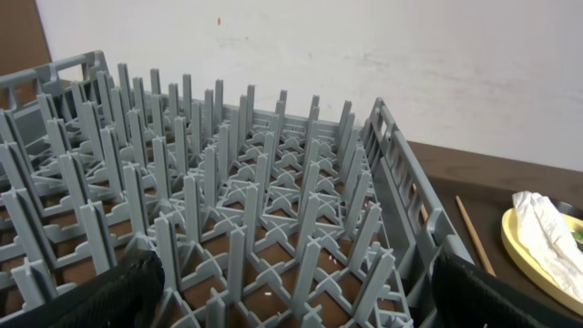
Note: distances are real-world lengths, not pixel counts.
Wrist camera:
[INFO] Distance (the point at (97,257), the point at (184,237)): 3 inches
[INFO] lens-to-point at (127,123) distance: 17 inches
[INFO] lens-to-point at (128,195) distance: 10 inches
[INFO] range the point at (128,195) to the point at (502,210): 19 inches
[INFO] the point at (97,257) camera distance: 9 inches
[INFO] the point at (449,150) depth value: 24 inches
